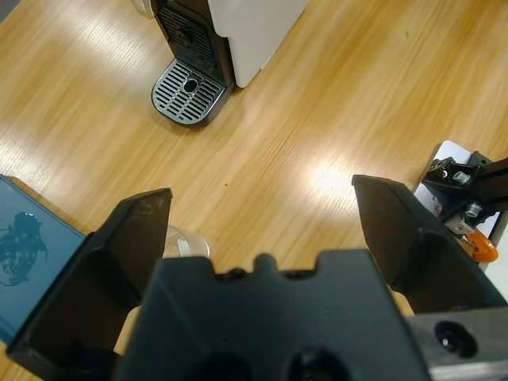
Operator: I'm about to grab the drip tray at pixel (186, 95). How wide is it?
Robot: 8.6 centimeters or so.
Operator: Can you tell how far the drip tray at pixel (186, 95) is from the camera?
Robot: Approximately 31.1 centimeters.
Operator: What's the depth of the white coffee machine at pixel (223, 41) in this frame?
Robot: I'd estimate 24.5 centimeters.
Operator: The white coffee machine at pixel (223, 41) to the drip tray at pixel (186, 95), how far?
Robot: Best guess: 9.3 centimeters.
